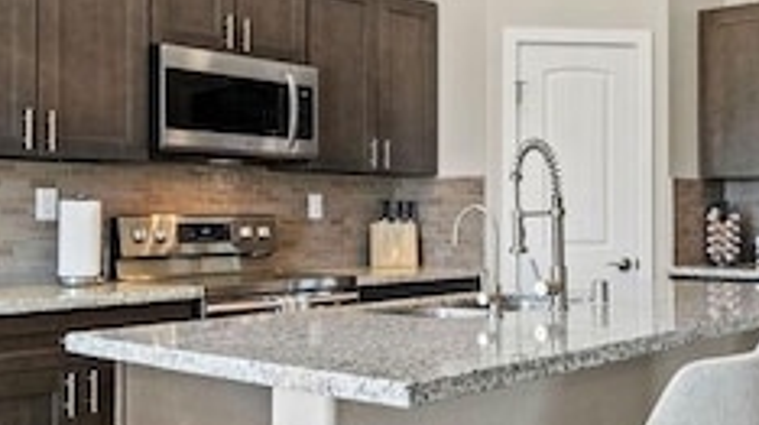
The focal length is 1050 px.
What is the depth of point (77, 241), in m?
3.932
